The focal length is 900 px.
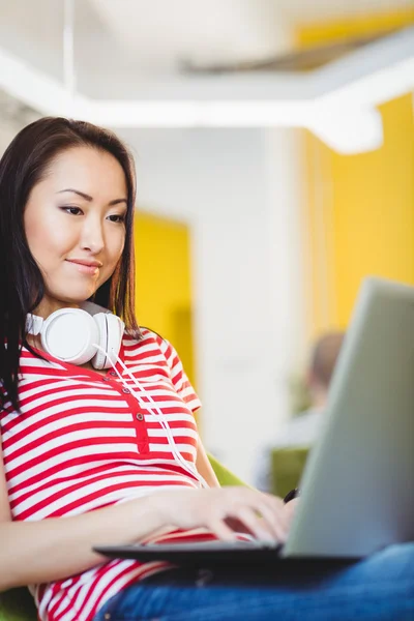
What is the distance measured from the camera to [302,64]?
240 inches

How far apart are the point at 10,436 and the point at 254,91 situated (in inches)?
60.3

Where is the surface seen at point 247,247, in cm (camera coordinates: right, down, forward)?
(31, -48, 686)

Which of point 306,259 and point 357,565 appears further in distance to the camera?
point 306,259

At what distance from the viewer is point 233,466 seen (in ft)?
22.0

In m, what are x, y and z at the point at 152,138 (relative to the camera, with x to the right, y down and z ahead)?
(-0.40, -1.28, 6.67)

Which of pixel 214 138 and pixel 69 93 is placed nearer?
pixel 69 93

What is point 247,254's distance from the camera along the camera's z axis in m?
6.86

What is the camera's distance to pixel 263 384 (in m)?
6.71

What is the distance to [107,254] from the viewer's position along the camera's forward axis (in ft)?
5.25

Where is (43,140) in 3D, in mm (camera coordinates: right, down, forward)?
(-280, -292, 1547)

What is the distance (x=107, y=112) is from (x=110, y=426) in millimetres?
1301

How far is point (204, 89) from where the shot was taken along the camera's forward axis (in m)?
2.57

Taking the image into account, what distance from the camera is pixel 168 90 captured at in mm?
2574

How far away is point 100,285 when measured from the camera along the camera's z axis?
169cm

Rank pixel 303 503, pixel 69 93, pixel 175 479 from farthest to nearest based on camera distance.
pixel 69 93, pixel 175 479, pixel 303 503

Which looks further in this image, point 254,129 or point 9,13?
point 254,129

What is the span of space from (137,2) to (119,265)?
3577 mm

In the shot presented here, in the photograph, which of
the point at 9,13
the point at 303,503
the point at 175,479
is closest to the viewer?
the point at 303,503

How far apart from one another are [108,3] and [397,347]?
4.35 meters

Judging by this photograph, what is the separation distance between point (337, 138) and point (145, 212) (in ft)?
13.4

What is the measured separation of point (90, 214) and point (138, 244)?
7.52m

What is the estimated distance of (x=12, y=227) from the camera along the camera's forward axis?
1512 mm
